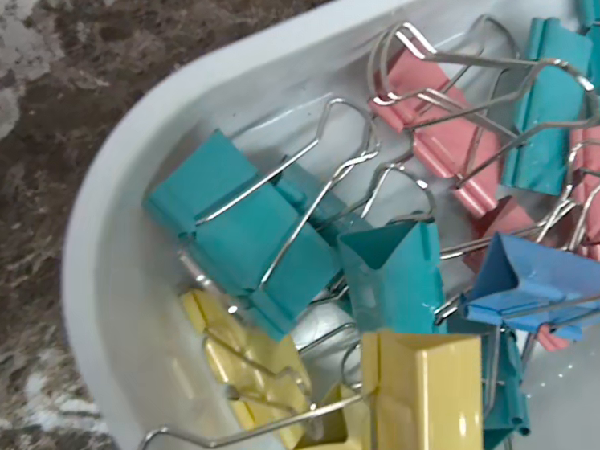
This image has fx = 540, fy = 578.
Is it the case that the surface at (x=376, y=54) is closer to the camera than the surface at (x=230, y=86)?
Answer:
no
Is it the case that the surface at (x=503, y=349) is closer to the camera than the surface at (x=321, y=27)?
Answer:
no
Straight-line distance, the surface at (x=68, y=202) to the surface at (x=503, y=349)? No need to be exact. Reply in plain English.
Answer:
approx 14 centimetres
